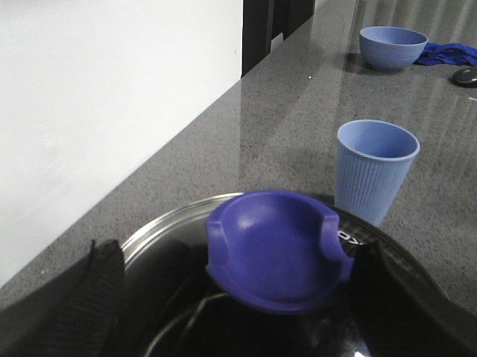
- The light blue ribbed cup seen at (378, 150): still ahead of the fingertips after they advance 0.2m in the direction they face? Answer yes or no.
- yes
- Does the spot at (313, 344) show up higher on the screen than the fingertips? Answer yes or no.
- no
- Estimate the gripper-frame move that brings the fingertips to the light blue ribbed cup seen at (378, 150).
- 0.163m right, then 0.062m down, then 0.300m forward
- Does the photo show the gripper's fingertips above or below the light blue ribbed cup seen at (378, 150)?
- below
